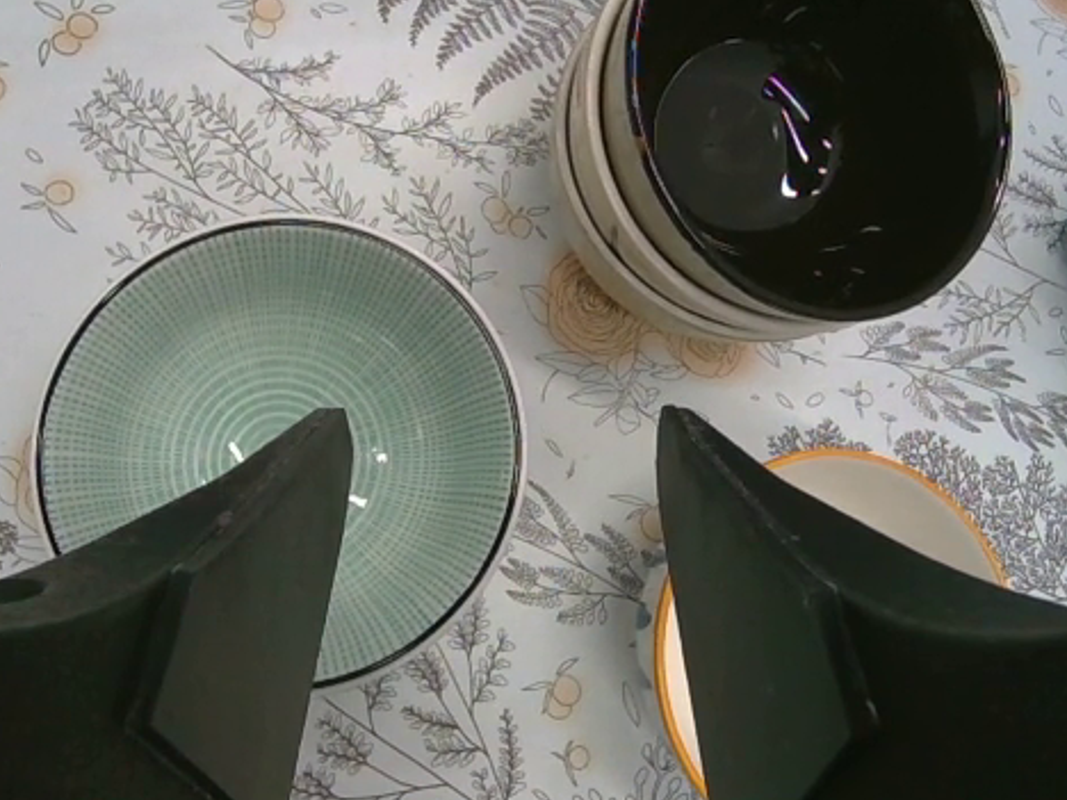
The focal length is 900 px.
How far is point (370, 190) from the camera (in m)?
0.30
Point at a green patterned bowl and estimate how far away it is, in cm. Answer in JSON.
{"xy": [267, 322], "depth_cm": 25.0}
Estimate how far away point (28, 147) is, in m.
0.28
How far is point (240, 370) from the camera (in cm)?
25.4
